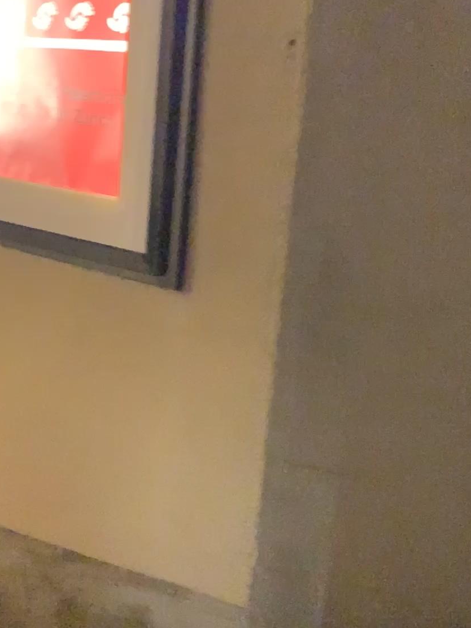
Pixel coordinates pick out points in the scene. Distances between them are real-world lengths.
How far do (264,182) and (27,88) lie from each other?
766mm

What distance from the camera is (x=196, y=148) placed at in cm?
145

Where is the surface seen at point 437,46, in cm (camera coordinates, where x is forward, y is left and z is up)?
(130, -30, 39)

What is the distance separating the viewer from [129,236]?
1.56m

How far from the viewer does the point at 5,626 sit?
202cm

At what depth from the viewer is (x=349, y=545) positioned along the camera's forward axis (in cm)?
145

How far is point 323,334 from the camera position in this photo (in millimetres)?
1374

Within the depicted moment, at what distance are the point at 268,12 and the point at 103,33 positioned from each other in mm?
487

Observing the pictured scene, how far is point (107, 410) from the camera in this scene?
1.70 metres

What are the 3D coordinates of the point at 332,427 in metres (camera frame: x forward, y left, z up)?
(1.40, -0.15, -0.18)

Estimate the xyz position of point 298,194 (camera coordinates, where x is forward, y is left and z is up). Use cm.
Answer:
(135, -9, 18)

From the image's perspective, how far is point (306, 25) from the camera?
1.30 metres

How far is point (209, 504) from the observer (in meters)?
1.54

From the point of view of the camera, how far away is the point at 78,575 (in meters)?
1.82

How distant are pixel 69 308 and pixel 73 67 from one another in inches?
18.9

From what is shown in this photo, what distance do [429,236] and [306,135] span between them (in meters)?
0.25
